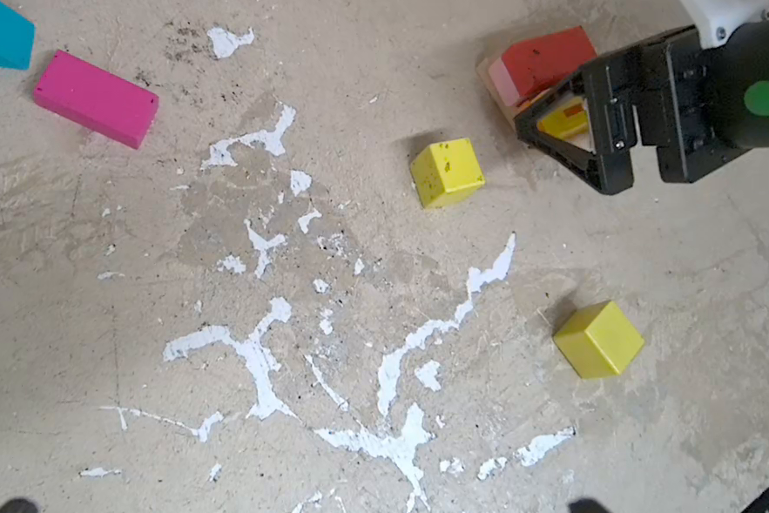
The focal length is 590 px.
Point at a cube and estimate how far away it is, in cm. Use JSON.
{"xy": [598, 339], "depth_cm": 34.1}
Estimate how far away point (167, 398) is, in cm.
29.6
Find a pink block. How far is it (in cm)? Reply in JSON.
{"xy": [82, 92], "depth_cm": 32.1}
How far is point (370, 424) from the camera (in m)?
0.32
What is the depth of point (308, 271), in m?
0.34
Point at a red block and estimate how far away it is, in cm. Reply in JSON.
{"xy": [541, 60], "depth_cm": 37.6}
